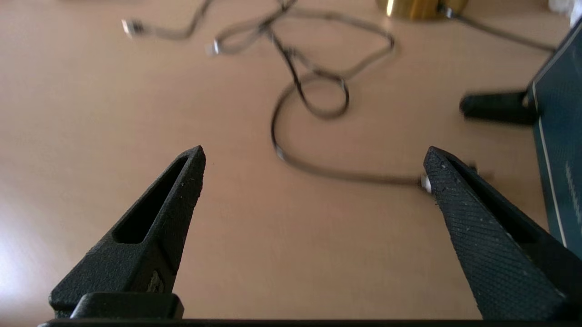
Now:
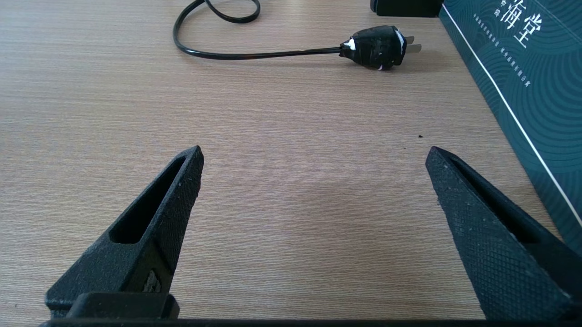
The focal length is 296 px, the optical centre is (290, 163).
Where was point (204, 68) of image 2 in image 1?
[296, 176]
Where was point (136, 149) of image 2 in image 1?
[243, 264]
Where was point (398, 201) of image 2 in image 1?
out of view
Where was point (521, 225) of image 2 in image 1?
on the gripper
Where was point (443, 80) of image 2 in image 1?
hidden
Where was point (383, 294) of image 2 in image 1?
out of view
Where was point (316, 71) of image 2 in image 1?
[391, 195]
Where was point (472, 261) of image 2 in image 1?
on the gripper
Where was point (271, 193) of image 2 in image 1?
out of view
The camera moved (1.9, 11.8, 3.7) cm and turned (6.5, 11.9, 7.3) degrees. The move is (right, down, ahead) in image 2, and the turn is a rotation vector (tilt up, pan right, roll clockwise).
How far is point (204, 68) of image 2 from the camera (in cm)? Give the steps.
In image 1: (296, 176)
Lens distortion: small
With the camera's turn undone = (296, 176) rotated by (-6.5, -11.9, -7.3) degrees = (238, 214)
Parallax in y = 214 - 68 = 146 px
Pixels from centre = 214 - 163 = 51 px
Depth = (focal length * move down - pixels from centre * move ahead) / parallax = (296 * 11.8 - 51 * 3.7) / 146 = (3492.8 - 188.7) / 146 = 3304.1 / 146 = 22.6 cm
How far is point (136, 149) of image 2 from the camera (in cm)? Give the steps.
In image 1: (243, 264)
Lens distortion: small
With the camera's turn undone = (243, 264) rotated by (-6.5, -11.9, -7.3) degrees = (190, 320)
Parallax in y = 320 - 149 = 171 px
Pixels from centre = 320 - 163 = 157 px
Depth = (focal length * move down - pixels from centre * move ahead) / parallax = (296 * 11.8 - 157 * 3.7) / 171 = (3492.8 - 580.9) / 171 = 2911.9 / 171 = 17.0 cm
